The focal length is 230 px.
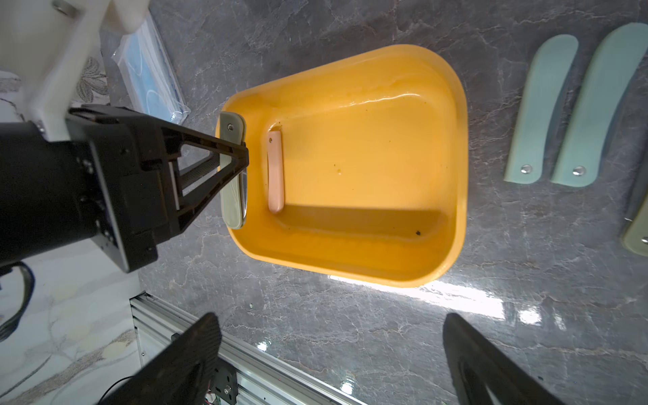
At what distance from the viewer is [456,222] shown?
6.00 inches

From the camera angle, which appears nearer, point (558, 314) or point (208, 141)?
point (208, 141)

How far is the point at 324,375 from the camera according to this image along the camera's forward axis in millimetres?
316

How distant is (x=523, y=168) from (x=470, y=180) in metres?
0.036

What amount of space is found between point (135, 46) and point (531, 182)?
2.029 ft

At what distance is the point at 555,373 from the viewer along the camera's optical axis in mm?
189

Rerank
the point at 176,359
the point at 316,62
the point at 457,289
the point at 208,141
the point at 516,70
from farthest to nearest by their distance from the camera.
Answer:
the point at 316,62 > the point at 457,289 > the point at 516,70 > the point at 208,141 > the point at 176,359

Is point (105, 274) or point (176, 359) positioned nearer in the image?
point (176, 359)

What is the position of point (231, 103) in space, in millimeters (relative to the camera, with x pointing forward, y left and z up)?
(238, 101, 91)

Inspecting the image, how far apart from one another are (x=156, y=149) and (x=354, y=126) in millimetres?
177

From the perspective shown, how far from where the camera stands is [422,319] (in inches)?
9.36

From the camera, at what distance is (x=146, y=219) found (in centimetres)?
10.9

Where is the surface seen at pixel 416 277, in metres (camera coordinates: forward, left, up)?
(0.168, -0.065, -0.055)

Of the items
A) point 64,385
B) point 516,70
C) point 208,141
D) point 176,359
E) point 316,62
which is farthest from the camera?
point 64,385

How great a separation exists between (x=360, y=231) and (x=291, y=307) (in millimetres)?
164

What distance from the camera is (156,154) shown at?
0.368 feet

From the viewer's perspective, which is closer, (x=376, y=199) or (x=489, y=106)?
(x=489, y=106)

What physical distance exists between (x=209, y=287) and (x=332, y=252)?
317 mm

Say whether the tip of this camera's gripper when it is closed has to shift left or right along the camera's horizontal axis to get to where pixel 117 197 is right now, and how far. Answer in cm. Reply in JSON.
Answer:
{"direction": "left", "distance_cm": 9.3}

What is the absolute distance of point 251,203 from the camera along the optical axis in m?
0.294

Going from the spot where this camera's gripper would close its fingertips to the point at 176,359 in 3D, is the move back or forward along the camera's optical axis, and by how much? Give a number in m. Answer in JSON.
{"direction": "back", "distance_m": 0.023}

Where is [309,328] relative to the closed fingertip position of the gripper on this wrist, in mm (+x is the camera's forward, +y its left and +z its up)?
(222, 26, -120)

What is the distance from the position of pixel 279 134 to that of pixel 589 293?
316 millimetres

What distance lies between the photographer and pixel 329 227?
271mm

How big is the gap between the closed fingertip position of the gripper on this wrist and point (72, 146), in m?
0.136

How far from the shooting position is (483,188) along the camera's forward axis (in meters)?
0.196

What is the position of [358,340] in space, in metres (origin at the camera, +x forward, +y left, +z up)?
(0.280, -0.037, -0.165)
